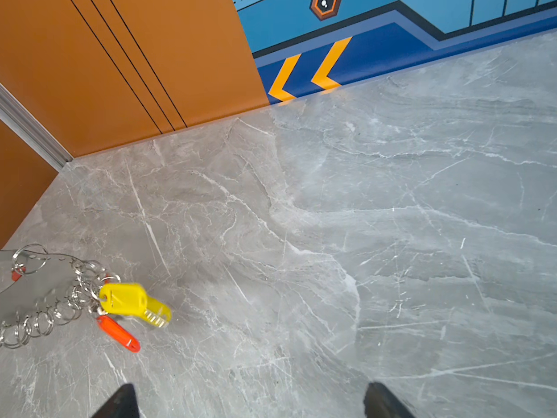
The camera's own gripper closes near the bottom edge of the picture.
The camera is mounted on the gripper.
How far left/right must the TCP travel to sit in line with the yellow-tagged key? Measure in cm. Tell me briefly.
Close to 9.4 centimetres left.

The yellow-tagged key — depth? Measure in cm. Answer in a sentence.
The yellow-tagged key sits about 23.1 centimetres away.

